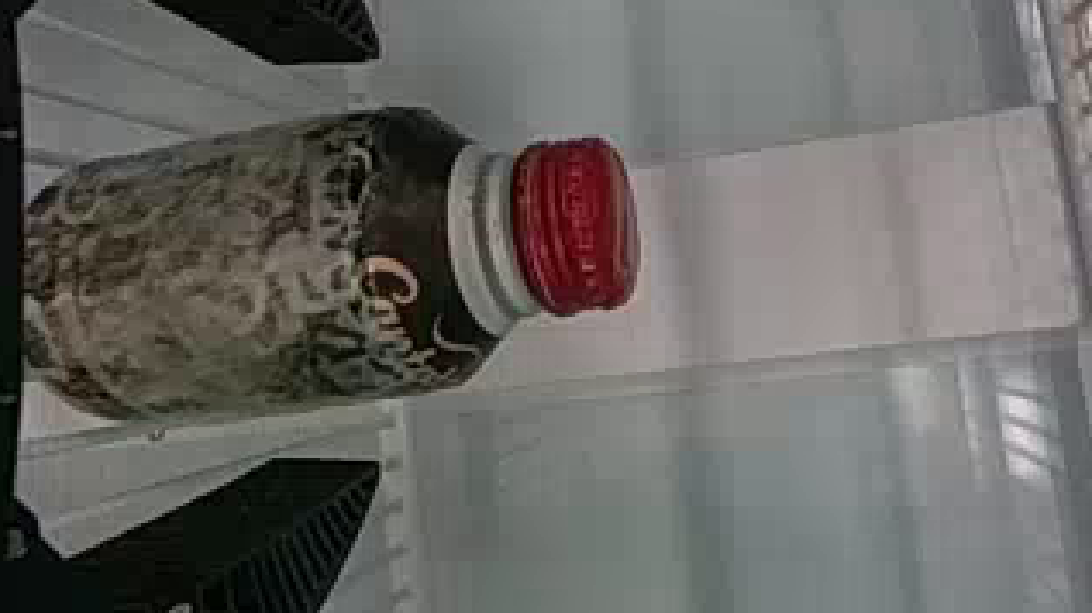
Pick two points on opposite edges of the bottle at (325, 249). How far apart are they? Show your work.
Physical size: about 5.8 cm
Edges: (308, 123), (346, 400)
Apparent size = sqrt((346 - 308)^2 + (400 - 123)^2) = 280 px
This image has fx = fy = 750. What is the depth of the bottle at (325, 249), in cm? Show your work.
Distance from the camera = focal length * physical size / apparent size = 750 * 5.8 / 280 = 15.5 cm
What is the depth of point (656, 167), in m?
0.32
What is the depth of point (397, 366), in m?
0.15
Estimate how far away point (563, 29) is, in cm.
32.9
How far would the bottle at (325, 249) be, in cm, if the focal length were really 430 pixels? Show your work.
Distance from the camera = focal length * physical size / apparent size = 430 * 5.8 / 280 = 8.9 cm
